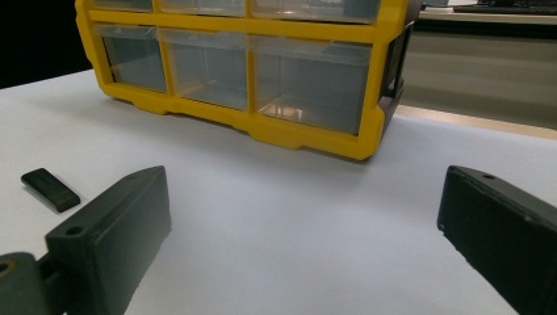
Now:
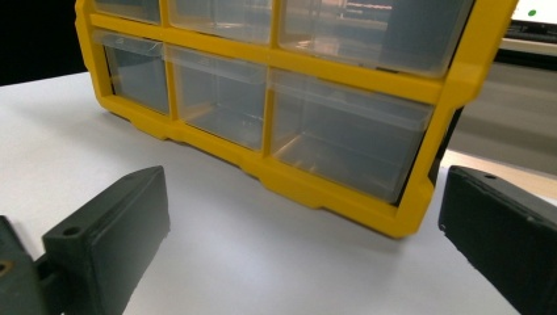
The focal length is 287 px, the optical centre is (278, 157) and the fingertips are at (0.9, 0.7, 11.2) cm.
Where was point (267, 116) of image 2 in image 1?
[249, 76]
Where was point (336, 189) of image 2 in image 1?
[311, 129]
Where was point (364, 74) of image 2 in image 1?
[319, 27]
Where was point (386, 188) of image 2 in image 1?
[349, 121]
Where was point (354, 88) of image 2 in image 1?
[313, 41]
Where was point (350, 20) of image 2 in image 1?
out of view
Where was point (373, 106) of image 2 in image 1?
[329, 52]
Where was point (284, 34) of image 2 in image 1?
[256, 6]
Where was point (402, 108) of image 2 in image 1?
[350, 50]
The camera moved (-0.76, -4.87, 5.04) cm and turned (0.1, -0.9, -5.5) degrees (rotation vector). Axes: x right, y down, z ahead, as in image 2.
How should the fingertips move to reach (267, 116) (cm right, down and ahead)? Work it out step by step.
In image 1: (249, 76)
Lens distortion: small
With the camera's turn undone = (249, 76) rotated by (-0.1, 0.9, 5.5) degrees = (261, 74)
Shift in y = 74 - 116 = -42 px
Pixels from centre = 74 - 157 = -83 px
Depth = (focal length * move down - pixels from centre * move ahead) / shift = (287 * (-4.87) - (-83) * 5.04) / (-42) = (-1397.69 - (-418.32)) / (-42) = -979.37 / (-42) = 23.3 cm
Right of the camera = (x - centre x) * depth / focal length = (267 - 278) * 23.3 / 287 = -0.9 cm
Down from the camera = (y - centre y) * depth / focal length = (116 - 157) * 23.3 / 287 = -3.3 cm
Offset = (right, down, depth) - fingertips = (-0.9, -3.3, 23.3) - (0.9, 0.7, 11.2) = (-1.8, -4.0, 12.1) cm
Between the fingers? no
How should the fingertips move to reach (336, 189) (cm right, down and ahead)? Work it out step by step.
In image 1: (311, 129)
Lens distortion: small
With the camera's turn undone = (311, 129) rotated by (-0.1, 0.9, 5.5) degrees = (318, 133)
Shift in y = 133 - 189 = -56 px
Pixels from centre = 133 - 157 = -24 px
Depth = (focal length * move down - pixels from centre * move ahead) / shift = (287 * (-4.87) - (-24) * 5.04) / (-56) = (-1397.69 - (-120.96)) / (-56) = -1276.73 / (-56) = 22.8 cm
Right of the camera = (x - centre x) * depth / focal length = (336 - 278) * 22.8 / 287 = 4.6 cm
Down from the camera = (y - centre y) * depth / focal length = (189 - 157) * 22.8 / 287 = 2.5 cm
Offset = (right, down, depth) - fingertips = (4.6, 2.5, 22.8) - (0.9, 0.7, 11.2) = (3.7, 1.8, 11.6) cm
Between the fingers? no
